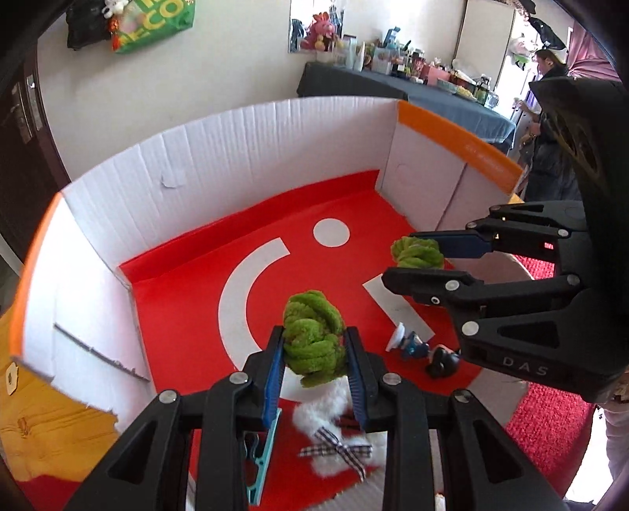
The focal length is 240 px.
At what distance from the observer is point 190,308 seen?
15.9 cm

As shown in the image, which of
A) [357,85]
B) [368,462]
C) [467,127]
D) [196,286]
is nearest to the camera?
[368,462]

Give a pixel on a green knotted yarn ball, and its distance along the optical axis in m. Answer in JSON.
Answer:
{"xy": [313, 340], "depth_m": 0.100}

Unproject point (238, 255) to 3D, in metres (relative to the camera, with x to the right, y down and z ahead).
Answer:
(-0.062, -0.014, 0.188)

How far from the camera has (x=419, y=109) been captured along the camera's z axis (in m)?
0.156

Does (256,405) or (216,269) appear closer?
(256,405)

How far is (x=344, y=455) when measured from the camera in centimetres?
9.6

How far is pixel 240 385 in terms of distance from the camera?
0.072 metres

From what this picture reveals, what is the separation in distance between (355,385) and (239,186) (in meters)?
0.155

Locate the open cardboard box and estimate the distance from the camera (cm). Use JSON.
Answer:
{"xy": [252, 149], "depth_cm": 15.3}

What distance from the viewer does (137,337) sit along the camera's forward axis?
139mm

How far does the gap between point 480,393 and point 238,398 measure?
145mm

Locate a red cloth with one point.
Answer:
[543,421]

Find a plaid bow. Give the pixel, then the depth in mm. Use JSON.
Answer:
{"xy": [339, 447], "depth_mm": 99}

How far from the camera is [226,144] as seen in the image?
139 millimetres

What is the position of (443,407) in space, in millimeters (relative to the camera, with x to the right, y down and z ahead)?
(43, 45, 63)

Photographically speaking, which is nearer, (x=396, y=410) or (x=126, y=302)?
(x=396, y=410)

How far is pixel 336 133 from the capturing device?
6.86 inches

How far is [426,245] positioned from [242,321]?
0.130 meters

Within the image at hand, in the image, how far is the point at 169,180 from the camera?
0.432 ft

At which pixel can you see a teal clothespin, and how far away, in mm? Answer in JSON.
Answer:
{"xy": [264, 461], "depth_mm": 94}

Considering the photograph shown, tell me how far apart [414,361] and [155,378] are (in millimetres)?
178
